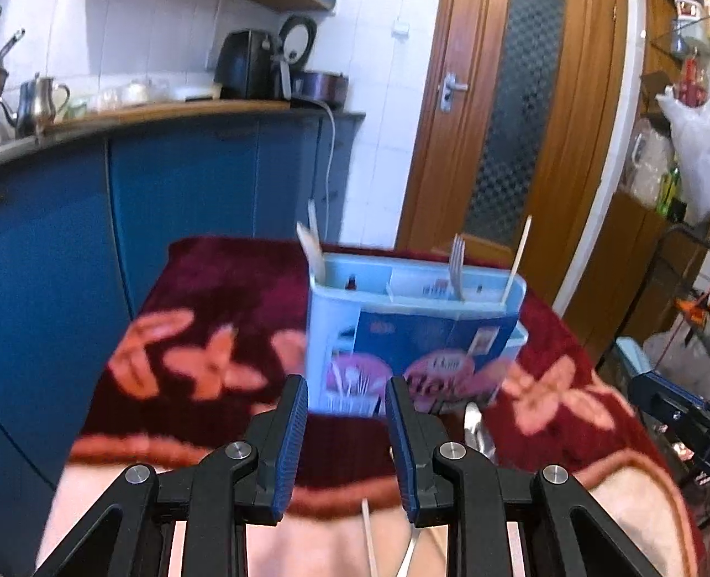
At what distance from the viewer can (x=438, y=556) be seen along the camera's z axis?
17.0 centimetres

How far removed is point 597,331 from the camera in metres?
1.039

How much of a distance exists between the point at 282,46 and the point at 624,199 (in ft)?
4.638

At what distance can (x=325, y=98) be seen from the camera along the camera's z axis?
1.254m

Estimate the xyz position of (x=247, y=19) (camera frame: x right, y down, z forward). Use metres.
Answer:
(-0.470, -1.204, 1.113)

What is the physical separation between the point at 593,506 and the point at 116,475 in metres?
0.273

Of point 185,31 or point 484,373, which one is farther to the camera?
point 185,31

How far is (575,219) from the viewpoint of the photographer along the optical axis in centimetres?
130.8

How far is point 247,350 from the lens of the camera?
0.319 meters

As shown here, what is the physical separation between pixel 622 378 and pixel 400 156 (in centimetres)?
130.8

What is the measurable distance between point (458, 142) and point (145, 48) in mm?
1300

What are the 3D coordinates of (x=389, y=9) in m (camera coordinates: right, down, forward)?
(0.164, -1.270, 1.161)

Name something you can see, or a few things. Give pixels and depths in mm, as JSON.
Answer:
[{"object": "light-blue utensil holder", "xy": [412, 338], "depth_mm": 227}, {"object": "red floral blanket", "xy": [203, 317], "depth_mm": 347}, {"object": "wooden door", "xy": [512, 101], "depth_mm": 1190}]

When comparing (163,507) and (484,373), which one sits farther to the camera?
(484,373)

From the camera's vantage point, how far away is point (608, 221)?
3.651ft

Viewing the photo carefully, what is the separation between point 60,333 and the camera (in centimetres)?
43.3

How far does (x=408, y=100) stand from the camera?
135.4 cm
